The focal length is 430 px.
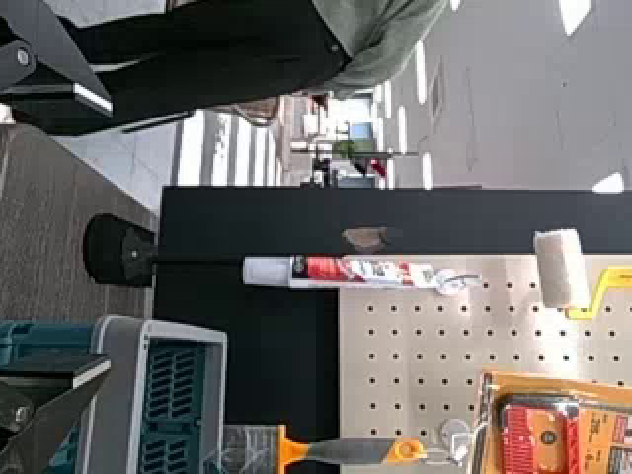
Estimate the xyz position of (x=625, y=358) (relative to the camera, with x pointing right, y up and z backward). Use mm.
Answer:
(367, -145, -519)

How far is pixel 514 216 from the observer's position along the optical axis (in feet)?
2.016

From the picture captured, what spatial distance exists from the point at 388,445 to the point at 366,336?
14.0cm

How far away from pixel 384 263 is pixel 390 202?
0.394 feet

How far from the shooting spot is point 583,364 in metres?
0.519

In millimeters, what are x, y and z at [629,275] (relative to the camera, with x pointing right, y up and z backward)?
(382, -47, -533)

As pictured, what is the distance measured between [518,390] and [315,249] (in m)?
0.299

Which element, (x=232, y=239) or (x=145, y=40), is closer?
(x=232, y=239)

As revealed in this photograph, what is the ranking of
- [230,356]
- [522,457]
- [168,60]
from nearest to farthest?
[522,457] → [230,356] → [168,60]

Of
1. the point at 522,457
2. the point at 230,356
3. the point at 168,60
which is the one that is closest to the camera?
the point at 522,457

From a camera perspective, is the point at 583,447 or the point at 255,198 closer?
the point at 583,447

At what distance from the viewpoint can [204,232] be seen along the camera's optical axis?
2.011 feet

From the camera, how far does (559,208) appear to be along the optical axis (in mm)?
618

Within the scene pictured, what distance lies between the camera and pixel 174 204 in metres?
0.627

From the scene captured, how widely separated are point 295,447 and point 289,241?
10.69 inches

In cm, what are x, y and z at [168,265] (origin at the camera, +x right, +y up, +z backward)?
(-20.7, -4.0, -59.2)

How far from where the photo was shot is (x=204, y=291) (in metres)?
0.583

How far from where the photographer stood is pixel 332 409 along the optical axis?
0.538m

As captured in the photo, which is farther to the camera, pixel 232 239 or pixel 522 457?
pixel 232 239

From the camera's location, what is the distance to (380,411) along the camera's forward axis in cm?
51.6

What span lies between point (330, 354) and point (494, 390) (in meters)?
0.205

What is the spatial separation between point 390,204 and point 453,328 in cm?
19.4

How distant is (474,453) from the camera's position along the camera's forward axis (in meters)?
0.428
